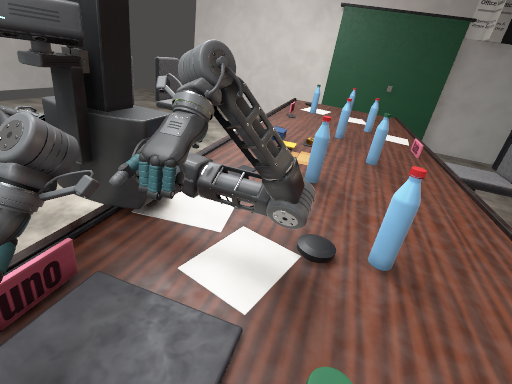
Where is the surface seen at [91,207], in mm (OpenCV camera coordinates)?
(-1245, 117, 2156)

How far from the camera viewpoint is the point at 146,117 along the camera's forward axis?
755 mm

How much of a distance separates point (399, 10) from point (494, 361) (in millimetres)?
5686

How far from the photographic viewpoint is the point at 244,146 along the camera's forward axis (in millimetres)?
548

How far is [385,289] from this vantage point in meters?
0.712

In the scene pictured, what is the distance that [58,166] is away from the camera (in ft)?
1.283

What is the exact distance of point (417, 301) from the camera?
69.0 centimetres

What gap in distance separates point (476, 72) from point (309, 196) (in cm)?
597.5

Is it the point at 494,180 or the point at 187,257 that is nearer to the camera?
the point at 187,257

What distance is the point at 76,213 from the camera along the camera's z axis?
2.059 m

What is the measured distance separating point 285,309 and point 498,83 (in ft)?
20.546

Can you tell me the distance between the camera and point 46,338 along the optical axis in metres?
0.464

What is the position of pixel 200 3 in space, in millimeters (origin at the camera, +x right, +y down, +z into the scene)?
(-1113, -3779, 5709)

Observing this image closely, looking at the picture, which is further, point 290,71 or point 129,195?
point 290,71

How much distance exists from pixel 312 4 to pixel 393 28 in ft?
4.899

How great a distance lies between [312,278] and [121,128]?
24.16 inches

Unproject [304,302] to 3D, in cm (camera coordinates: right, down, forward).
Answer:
(10.8, 24.6, 63.4)

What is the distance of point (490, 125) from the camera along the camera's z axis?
5127mm

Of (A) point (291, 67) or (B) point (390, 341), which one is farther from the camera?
(A) point (291, 67)

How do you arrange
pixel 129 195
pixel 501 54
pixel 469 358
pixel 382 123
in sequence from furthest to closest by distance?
pixel 501 54 → pixel 382 123 → pixel 129 195 → pixel 469 358

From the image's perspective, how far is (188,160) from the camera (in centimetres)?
70.4

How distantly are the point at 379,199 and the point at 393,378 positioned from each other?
82.2 centimetres

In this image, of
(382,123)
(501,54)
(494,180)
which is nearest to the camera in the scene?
(382,123)
